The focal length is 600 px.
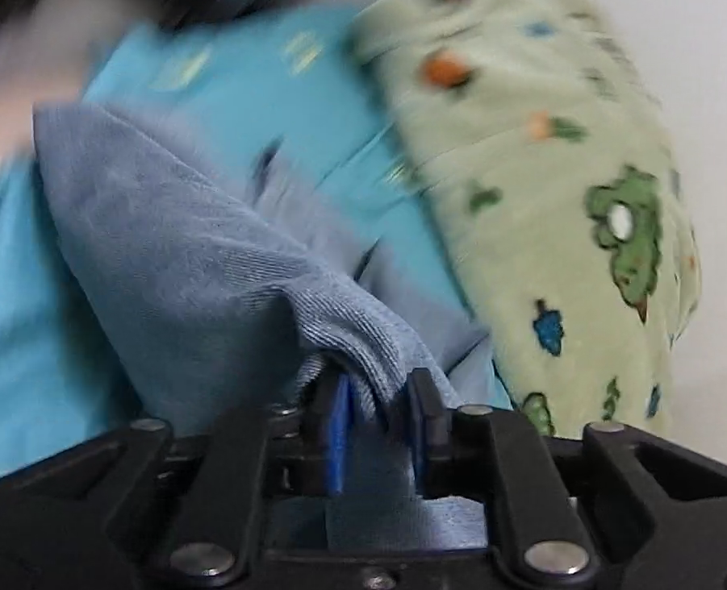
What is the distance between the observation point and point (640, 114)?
74.8 cm

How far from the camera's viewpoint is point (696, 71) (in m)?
0.963

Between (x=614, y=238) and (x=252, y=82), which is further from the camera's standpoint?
(x=614, y=238)

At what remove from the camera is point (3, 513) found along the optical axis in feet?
0.211

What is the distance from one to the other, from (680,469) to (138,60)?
0.366 meters

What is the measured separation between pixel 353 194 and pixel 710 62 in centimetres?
88.2

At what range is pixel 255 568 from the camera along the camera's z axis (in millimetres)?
62

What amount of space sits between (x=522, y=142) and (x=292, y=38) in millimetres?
263

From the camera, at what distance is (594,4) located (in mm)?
888

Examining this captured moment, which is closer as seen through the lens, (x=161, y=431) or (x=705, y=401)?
(x=161, y=431)

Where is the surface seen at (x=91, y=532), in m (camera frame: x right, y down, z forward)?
(-0.033, 0.030, 0.064)

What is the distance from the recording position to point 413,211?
0.572 meters

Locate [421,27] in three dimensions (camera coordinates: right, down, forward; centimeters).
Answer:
(5.8, -26.8, 55.8)

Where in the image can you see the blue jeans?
(204,238)

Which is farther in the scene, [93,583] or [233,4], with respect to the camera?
[233,4]

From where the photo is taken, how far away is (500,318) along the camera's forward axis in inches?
22.85

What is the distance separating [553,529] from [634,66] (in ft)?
3.777

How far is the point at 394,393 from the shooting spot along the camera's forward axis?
137mm
